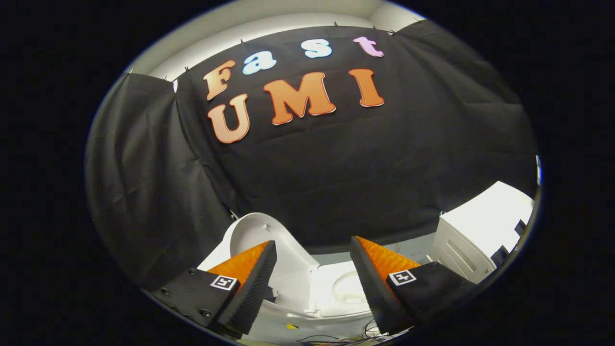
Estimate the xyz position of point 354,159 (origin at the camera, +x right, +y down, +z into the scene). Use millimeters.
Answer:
(263, -140, 946)

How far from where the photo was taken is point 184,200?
807 millimetres

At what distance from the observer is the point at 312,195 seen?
1.061 meters

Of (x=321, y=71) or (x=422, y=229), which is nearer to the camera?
(x=321, y=71)

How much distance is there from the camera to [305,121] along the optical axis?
2.908 feet

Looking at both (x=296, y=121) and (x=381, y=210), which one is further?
(x=381, y=210)

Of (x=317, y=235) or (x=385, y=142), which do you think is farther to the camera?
(x=317, y=235)

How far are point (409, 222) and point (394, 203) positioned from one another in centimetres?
27.0

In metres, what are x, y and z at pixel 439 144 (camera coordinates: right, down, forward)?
(0.898, -0.284, 0.816)

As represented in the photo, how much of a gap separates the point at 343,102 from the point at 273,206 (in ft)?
3.143

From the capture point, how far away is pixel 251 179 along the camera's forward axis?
1.074 metres

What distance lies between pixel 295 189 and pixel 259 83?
0.871m

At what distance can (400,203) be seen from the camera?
1.003 meters

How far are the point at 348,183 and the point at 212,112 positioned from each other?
1.154 meters

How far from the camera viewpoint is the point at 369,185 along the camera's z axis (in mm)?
992

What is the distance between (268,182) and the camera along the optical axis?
1.066 m

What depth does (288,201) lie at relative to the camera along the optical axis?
110.4 cm

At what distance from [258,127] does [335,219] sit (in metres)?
0.910

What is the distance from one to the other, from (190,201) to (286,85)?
1.090 metres

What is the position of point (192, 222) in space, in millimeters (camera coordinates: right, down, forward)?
(-832, 344, 818)

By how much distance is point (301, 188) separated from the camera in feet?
3.441
